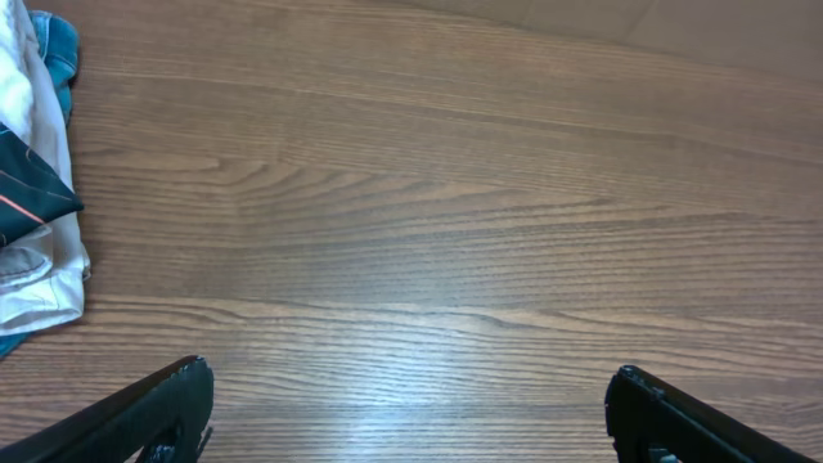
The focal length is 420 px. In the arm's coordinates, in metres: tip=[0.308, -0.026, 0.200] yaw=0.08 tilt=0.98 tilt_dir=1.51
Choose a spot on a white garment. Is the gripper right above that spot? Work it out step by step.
White garment: pixel (44, 261)
Spot straight below the gripper: (343, 433)
Gap right in the picture ≈ -0.186 m
Gap up in the picture ≈ 0.084 m
Picture right, in the arm's axes = (cos(yaw), sin(yaw)) = (cos(0.08), sin(0.08)) = (0.997, 0.080)
Picture up, in the arm's axes = (-sin(yaw), cos(yaw)) = (-0.080, 0.997)
Move = gap right · picture right + gap up · picture up = -0.186 · (0.997, 0.080) + 0.084 · (-0.080, 0.997) = (-0.192, 0.069) m
Target = tip + move = (0.308, -0.026) + (-0.192, 0.069) = (0.116, 0.043) m
Distance to move = √((-0.192)² + 0.069²) = 0.204 m
Lined up (within 0.02 m)? 0.204 ≥ 0.02, so no
